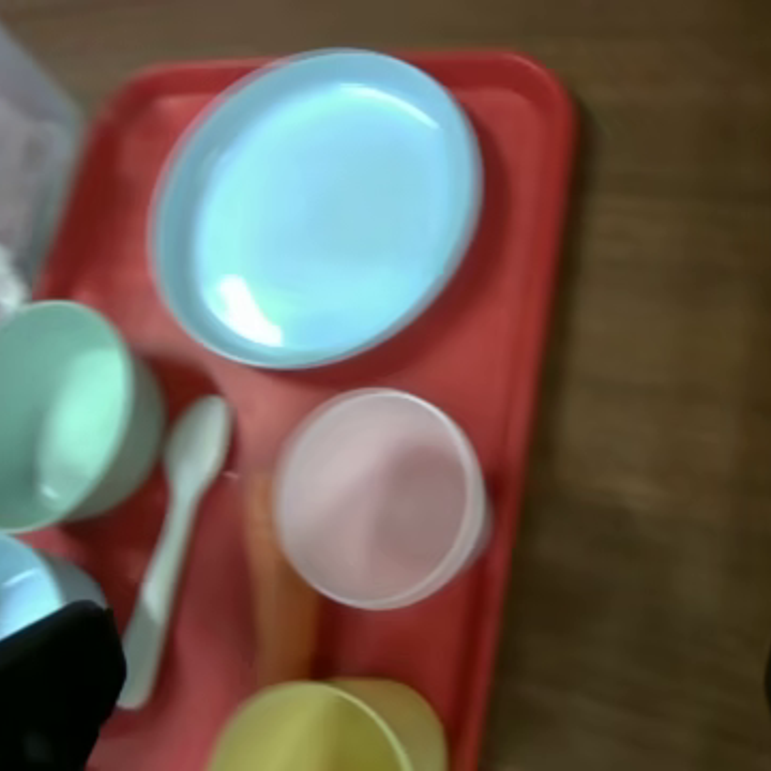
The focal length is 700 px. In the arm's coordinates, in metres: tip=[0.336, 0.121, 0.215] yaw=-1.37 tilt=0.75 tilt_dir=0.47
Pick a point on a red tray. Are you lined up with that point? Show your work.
Red tray: at (465, 356)
Where the gripper would land if lowered vertically: (557, 608)
Gap right in the picture ≈ -0.040 m
Gap up in the picture ≈ 0.117 m
Picture right, in the arm's axes = (cos(yaw), sin(yaw)) = (cos(-1.37), sin(-1.37)) = (0.199, -0.980)
Picture up, in the arm's axes = (-sin(yaw), cos(yaw)) = (0.980, 0.199)
Move = gap right · picture right + gap up · picture up = -0.040 · (0.199, -0.980) + 0.117 · (0.980, 0.199) = (0.107, 0.062) m
Goal = tip + move = (0.336, 0.121) + (0.107, 0.062) = (0.443, 0.183) m
Distance to move = √(0.107² + 0.062²) = 0.124 m
Lined up (within 0.02 m)? 0.124 ≥ 0.02, so no
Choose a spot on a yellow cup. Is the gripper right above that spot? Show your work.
Yellow cup: at (345, 724)
Where the gripper would land if lowered vertically: (557, 608)
Gap right in the picture ≈ -0.086 m
Gap up in the picture ≈ -0.047 m
Picture right, in the arm's axes = (cos(yaw), sin(yaw)) = (cos(-1.37), sin(-1.37)) = (0.199, -0.980)
Picture up, in the arm's axes = (-sin(yaw), cos(yaw)) = (0.980, 0.199)
Move = gap right · picture right + gap up · picture up = -0.086 · (0.199, -0.980) + (-0.047) · (0.980, 0.199) = (-0.063, 0.075) m
Goal = tip + move = (0.336, 0.121) + (-0.063, 0.075) = (0.273, 0.196) m
Distance to move = √((-0.063)² + 0.075²) = 0.098 m
Lined up (within 0.02 m)? 0.098 ≥ 0.02, so no
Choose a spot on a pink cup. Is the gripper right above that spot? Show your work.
Pink cup: at (384, 521)
Where the gripper would land if lowered vertically: (557, 608)
Gap right in the picture ≈ -0.078 m
Gap up in the picture ≈ 0.037 m
Picture right, in the arm's axes = (cos(yaw), sin(yaw)) = (cos(-1.37), sin(-1.37)) = (0.199, -0.980)
Picture up, in the arm's axes = (-sin(yaw), cos(yaw)) = (0.980, 0.199)
Move = gap right · picture right + gap up · picture up = -0.078 · (0.199, -0.980) + 0.037 · (0.980, 0.199) = (0.021, 0.084) m
Goal = tip + move = (0.336, 0.121) + (0.021, 0.084) = (0.357, 0.205) m
Distance to move = √(0.021² + 0.084²) = 0.087 m
Lined up (within 0.02 m)? 0.087 ≥ 0.02, so no
